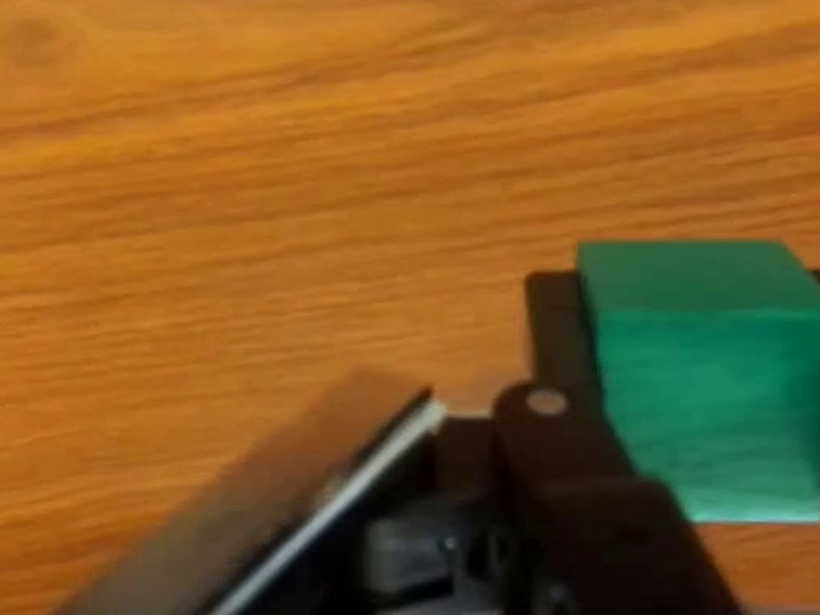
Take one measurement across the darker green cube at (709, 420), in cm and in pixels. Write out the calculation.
True span ≈ 4.0 cm
Endpoints: (709, 242), (709, 520)
Apparent span = 520 - 242 = 278 px
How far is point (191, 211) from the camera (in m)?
0.313
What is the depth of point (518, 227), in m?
0.312
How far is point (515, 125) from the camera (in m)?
0.305
